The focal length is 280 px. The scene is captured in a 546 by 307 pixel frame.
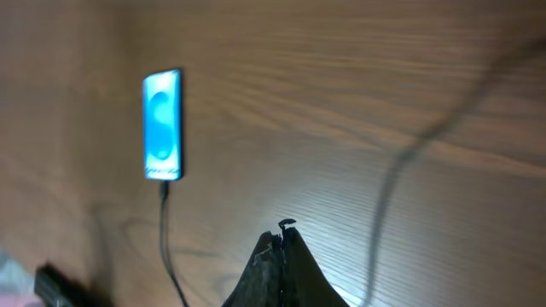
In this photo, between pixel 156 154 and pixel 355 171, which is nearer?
pixel 355 171

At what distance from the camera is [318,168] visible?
0.990ft

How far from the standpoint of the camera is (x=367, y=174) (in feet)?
0.913

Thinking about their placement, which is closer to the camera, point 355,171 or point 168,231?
point 355,171

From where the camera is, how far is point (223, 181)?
36.2cm

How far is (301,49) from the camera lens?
30.8 centimetres

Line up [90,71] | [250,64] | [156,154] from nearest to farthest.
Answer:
[250,64], [156,154], [90,71]

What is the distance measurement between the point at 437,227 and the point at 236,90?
0.860 feet

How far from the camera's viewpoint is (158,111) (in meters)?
0.406

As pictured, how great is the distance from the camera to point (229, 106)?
355 mm

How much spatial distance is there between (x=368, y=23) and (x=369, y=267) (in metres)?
0.245

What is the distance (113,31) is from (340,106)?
0.411 meters

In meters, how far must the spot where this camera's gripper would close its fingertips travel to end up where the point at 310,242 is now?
0.228

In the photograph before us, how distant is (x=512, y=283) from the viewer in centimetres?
22.6

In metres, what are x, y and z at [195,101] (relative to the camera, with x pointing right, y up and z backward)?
(-0.103, 0.069, -0.382)

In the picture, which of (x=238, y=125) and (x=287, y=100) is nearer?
(x=287, y=100)

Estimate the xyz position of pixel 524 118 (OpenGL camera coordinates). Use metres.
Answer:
(0.204, 0.027, -0.221)

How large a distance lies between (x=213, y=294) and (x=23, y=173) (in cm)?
57.4

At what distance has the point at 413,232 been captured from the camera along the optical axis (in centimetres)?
25.9

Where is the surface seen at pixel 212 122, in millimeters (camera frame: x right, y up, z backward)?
(-78, 40, -369)

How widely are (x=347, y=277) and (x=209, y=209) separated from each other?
0.193 m

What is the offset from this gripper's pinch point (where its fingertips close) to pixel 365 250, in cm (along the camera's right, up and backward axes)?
(9.7, -6.5, -18.5)

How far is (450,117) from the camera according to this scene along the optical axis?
0.244 m

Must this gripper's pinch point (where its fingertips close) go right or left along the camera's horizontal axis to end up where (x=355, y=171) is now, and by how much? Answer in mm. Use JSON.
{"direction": "right", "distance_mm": 87}

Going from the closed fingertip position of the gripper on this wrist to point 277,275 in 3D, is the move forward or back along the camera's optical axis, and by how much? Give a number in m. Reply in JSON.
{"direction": "back", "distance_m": 0.028}

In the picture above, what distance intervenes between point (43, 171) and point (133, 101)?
1.082 ft

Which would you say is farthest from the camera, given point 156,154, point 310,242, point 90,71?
point 90,71
